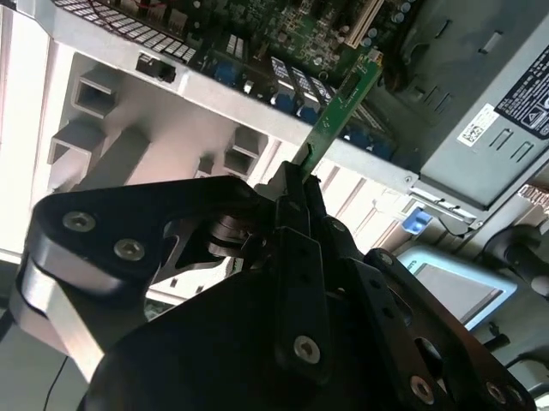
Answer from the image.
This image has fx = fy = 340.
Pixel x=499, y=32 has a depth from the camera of 20.4 cm.
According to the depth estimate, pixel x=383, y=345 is 7.4 cm from the camera.
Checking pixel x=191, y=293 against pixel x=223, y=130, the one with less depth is pixel x=223, y=130.
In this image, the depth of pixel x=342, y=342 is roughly 8.0 cm.
